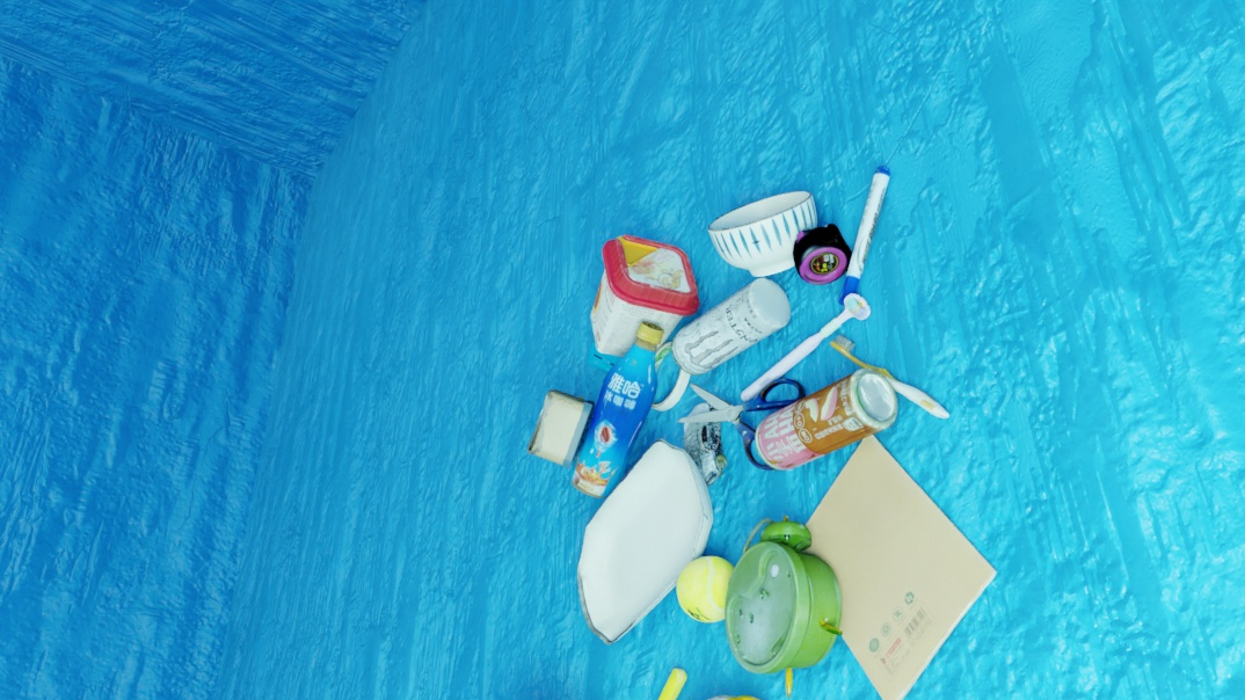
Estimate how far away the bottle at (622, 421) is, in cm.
127.6
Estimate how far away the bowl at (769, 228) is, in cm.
113.5
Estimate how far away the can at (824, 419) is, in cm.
98.7
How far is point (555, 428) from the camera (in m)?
1.315
